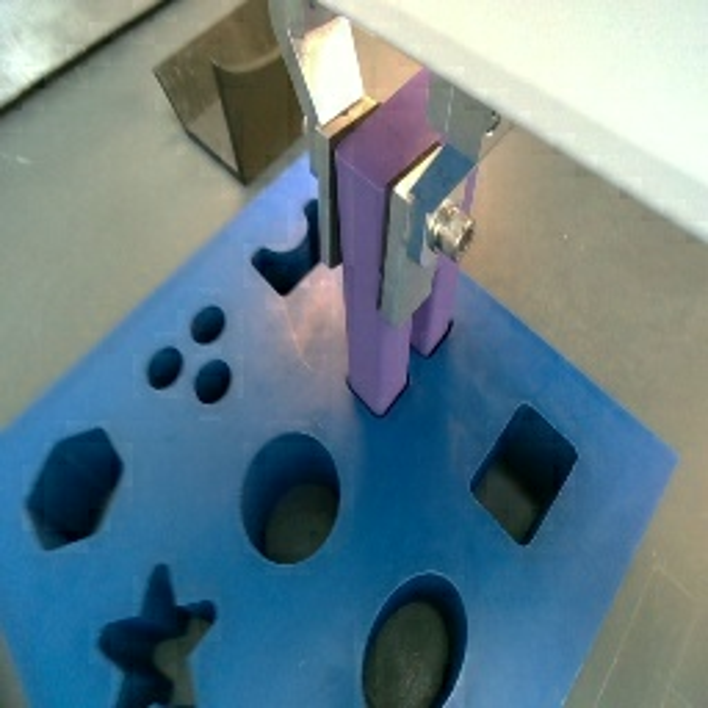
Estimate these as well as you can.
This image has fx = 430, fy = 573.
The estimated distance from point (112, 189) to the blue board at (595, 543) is 0.370 metres.
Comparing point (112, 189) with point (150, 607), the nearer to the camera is point (150, 607).
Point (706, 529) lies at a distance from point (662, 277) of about 0.124 metres.
